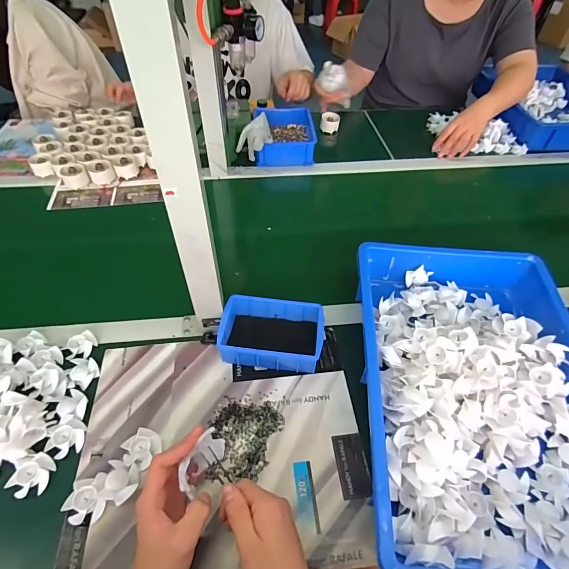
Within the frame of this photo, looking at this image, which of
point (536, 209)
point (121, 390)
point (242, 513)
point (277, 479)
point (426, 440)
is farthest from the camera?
point (536, 209)

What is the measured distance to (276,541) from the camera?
12.97 inches

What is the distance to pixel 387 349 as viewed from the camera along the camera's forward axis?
0.47 metres

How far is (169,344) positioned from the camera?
1.800ft

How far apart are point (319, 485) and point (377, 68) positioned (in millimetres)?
1176

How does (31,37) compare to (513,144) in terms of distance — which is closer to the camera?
(513,144)

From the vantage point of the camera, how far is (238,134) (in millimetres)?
891

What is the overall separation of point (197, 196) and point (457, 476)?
41.6 centimetres

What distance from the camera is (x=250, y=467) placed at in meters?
0.44

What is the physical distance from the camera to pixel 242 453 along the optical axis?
1.476 ft

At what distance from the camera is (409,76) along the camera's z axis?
1.09 metres

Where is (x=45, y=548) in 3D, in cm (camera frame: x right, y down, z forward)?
(-26.3, 28.9, 39.3)

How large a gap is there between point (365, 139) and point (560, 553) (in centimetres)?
92.7

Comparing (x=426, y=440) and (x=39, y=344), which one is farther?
(x=39, y=344)

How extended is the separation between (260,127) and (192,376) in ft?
2.09

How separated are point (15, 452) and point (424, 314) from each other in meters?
0.57

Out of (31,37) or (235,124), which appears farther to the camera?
(31,37)

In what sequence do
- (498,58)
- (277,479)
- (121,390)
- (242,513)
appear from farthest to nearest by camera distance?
(498,58) → (121,390) → (277,479) → (242,513)

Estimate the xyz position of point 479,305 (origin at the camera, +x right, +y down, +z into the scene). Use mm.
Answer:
(318, 35, 585)

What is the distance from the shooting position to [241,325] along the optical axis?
1.832ft

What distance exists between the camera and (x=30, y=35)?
3.540 ft

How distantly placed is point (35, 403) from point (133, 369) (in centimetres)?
12.1

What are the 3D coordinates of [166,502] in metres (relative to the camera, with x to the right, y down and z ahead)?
(-0.119, 0.220, 0.361)
